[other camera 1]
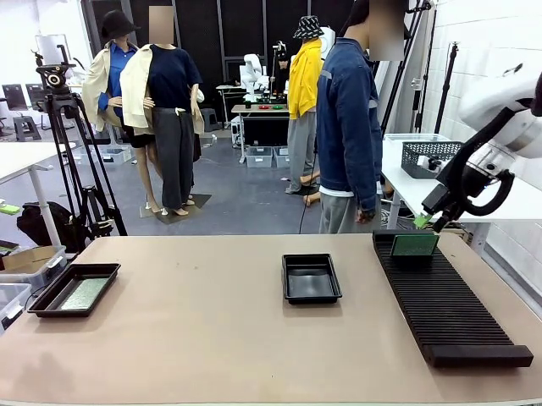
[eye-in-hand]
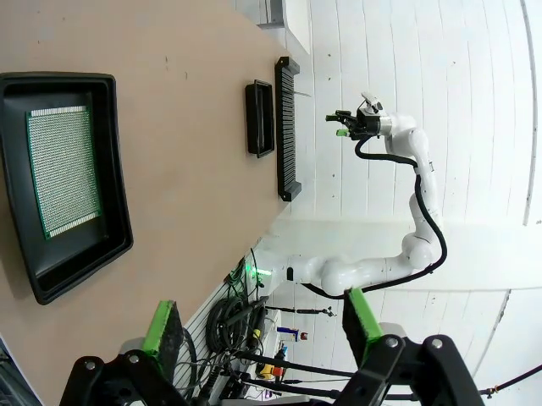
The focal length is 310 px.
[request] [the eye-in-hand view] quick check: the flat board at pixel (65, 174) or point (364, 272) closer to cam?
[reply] The flat board at pixel (65, 174).
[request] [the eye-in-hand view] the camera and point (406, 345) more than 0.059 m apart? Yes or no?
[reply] Yes.
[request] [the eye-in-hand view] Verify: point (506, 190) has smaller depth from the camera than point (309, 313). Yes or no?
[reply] Yes.
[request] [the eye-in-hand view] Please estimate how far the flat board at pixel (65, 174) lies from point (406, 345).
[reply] 0.31 m.
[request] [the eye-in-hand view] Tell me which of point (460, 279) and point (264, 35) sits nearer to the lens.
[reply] Point (264, 35).
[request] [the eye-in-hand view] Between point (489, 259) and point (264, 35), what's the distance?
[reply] 2.20 m.
